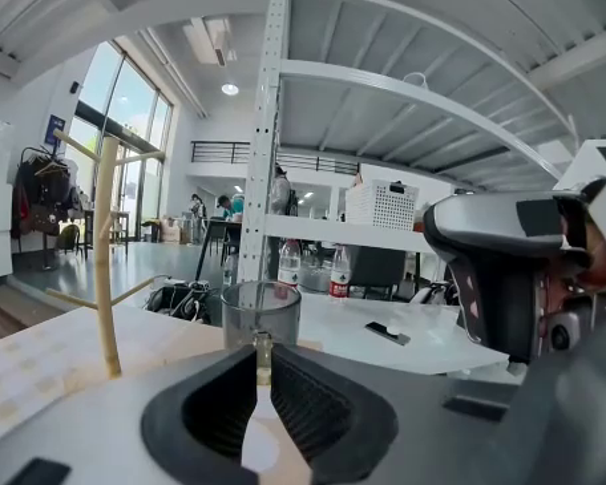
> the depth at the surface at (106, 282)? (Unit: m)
Around 0.176 m.
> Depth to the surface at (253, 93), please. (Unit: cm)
I'd estimate 570.5 cm.
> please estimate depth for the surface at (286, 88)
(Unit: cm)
About 52.6 cm.
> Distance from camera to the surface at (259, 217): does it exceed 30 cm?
Yes
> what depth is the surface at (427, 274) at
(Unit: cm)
I'd say 340.9 cm.
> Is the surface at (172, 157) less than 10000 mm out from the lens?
Yes
